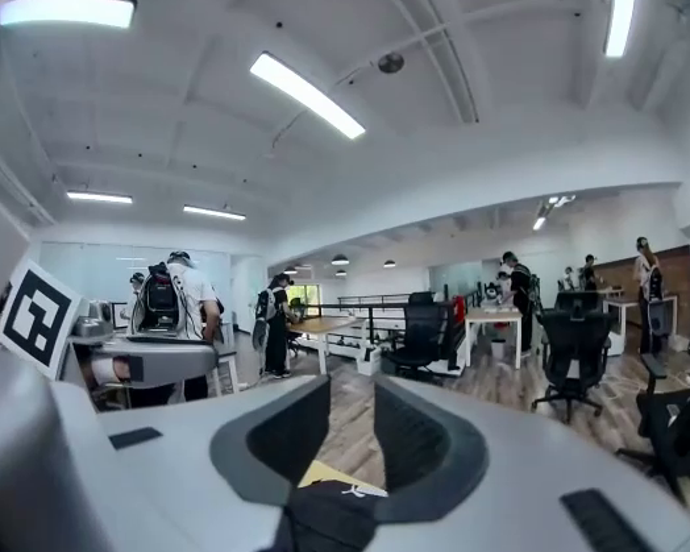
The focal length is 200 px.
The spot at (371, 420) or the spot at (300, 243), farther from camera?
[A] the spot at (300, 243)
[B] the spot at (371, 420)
[A] the spot at (300, 243)

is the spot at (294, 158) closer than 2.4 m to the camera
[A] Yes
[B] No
[B] No

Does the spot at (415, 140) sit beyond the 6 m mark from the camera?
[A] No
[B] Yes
[A] No

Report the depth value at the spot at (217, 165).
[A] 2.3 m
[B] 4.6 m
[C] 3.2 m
[C] 3.2 m

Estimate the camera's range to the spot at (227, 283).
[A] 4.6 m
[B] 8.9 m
[A] 4.6 m

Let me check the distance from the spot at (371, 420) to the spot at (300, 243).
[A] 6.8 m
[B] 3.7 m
[B] 3.7 m

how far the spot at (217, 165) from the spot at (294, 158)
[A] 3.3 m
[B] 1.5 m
[B] 1.5 m

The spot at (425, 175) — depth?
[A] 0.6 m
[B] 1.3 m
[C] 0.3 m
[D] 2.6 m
[D] 2.6 m

